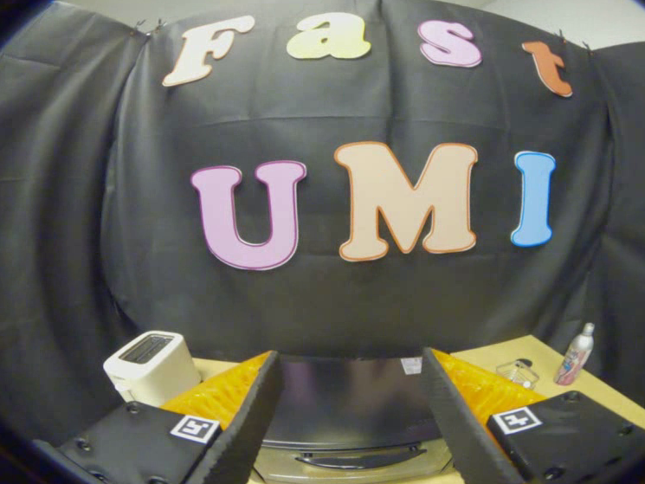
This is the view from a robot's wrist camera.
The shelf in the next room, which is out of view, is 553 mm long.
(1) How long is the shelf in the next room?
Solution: 553 mm
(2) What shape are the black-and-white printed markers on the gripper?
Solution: The printed markers are square.
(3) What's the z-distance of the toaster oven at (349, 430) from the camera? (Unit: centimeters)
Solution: roughly 26.4 centimeters
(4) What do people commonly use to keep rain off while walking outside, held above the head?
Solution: An umbrella
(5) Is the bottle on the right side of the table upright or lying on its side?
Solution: Upright
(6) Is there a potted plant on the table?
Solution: No, there is no potted plant on the table.
